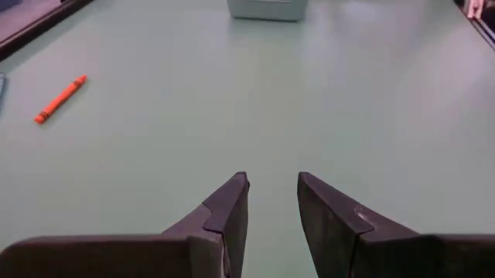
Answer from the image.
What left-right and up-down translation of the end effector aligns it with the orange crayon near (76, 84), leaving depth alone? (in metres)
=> Left 0.228 m and up 0.017 m.
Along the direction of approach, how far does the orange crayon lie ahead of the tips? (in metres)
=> 0.218 m.
